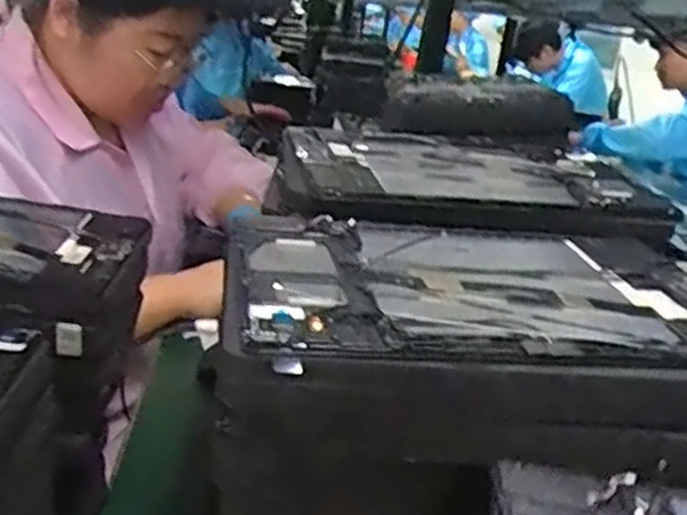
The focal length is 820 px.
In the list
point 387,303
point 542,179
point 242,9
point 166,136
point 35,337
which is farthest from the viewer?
point 242,9

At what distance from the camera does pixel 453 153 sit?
609mm

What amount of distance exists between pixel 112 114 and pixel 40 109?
0.090 m

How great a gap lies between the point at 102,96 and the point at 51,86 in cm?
5.7

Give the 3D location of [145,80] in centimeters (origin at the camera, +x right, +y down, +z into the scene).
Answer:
(-22.2, -19.9, 92.3)

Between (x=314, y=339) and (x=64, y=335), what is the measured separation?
10.35 inches

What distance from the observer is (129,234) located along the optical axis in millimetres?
642

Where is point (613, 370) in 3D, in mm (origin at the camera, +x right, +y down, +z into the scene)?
(112, 47, 342)

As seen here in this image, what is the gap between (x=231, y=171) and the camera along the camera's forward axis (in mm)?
1242

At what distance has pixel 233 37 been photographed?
6.577ft

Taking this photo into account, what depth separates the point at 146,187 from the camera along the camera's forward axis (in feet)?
3.290

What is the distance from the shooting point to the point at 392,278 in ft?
1.321

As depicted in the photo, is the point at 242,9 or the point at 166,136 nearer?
the point at 166,136

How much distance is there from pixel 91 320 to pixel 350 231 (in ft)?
0.657

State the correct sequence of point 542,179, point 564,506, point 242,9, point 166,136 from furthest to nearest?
point 242,9 > point 166,136 > point 542,179 > point 564,506

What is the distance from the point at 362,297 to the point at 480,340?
58 mm

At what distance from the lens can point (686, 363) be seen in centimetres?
35.3

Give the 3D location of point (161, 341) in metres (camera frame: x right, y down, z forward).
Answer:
(-0.186, 0.086, 0.841)

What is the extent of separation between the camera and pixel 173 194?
1.108m

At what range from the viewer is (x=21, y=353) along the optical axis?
47.9 cm

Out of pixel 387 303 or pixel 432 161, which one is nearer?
pixel 387 303

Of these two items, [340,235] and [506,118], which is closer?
[340,235]

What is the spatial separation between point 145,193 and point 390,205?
1.878 feet
